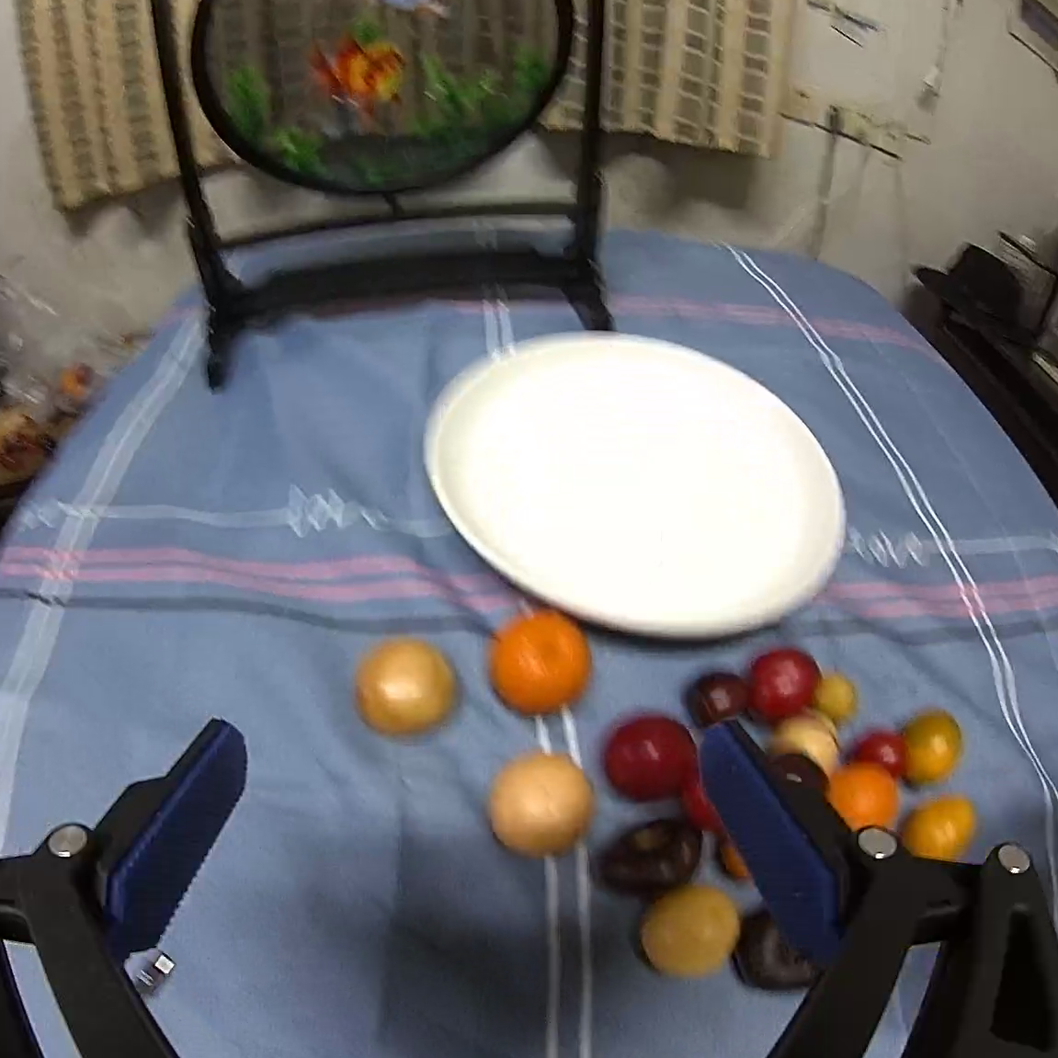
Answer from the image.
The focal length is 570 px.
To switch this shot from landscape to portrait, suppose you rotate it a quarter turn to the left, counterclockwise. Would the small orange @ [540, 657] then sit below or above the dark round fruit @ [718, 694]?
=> below
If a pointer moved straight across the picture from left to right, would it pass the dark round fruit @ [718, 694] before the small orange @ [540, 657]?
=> no
